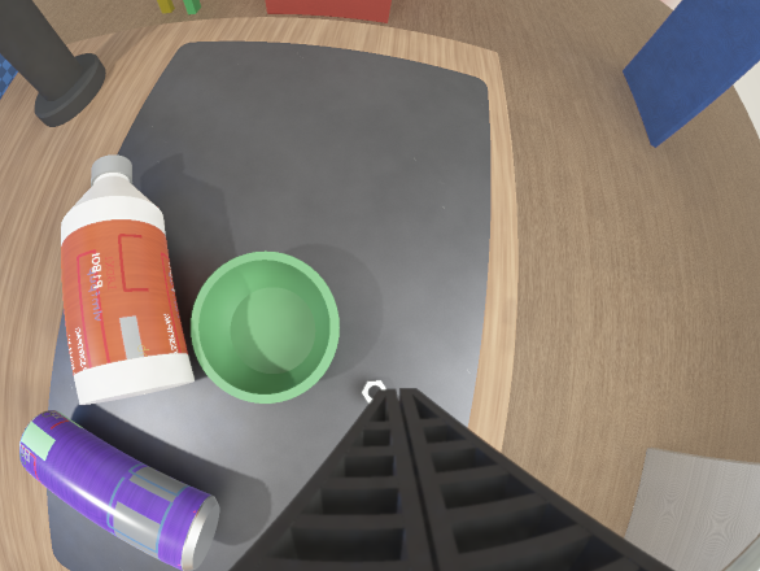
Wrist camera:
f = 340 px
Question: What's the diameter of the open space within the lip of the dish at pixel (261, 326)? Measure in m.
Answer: 0.07

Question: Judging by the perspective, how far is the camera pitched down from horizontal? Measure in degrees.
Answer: 76

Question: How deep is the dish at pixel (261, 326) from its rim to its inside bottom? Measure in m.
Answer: 0.03

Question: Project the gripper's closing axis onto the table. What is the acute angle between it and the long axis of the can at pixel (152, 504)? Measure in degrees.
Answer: 16

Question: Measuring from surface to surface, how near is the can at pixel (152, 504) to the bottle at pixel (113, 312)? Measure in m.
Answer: 0.03

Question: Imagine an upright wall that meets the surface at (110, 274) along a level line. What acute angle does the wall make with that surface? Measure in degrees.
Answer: 61

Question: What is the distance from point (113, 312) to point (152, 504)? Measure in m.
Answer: 0.10

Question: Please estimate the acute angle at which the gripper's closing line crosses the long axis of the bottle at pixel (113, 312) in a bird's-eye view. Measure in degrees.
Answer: 73

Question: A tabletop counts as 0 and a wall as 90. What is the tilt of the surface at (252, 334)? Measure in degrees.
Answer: 0

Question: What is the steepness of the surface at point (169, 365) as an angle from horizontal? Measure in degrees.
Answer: 68

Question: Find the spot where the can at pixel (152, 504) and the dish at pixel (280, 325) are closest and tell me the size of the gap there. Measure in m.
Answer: 0.07

